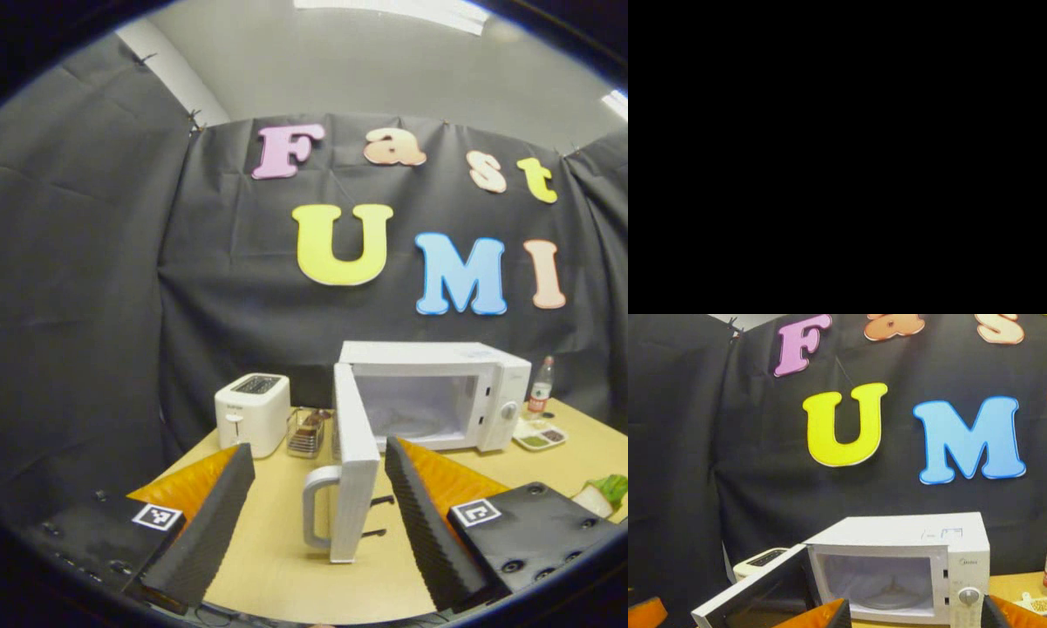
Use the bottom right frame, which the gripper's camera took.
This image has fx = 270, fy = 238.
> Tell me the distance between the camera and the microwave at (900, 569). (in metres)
About 0.563 m
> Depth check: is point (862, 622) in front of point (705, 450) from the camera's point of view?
Yes
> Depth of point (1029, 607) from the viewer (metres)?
About 0.402 m
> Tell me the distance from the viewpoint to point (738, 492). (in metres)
About 1.081 m
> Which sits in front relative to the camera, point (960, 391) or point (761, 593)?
Point (761, 593)
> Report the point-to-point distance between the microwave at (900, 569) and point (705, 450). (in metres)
About 1.049 m
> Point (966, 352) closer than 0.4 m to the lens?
No
